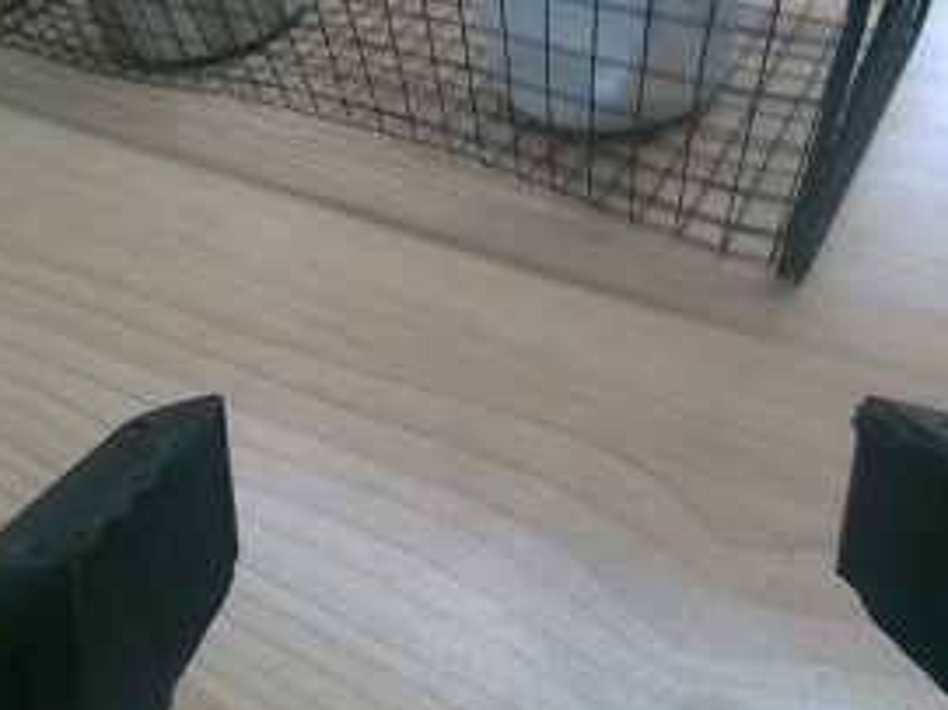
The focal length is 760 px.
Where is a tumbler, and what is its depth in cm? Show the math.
Position in the image: (187, 8)
Opposite edges: (99, 22), (292, 22)
Size in pixels = 292 − 99 = 193 px
True size ≈ 7.5 cm
Distance = focal length × true size ÷ size in pixels = 760 × 7.5 ÷ 193 = 29.5 cm
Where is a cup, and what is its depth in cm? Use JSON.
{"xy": [606, 40], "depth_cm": 21.2}
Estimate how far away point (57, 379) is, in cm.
20.7
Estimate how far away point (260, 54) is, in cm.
30.7
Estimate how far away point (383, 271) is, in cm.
21.9
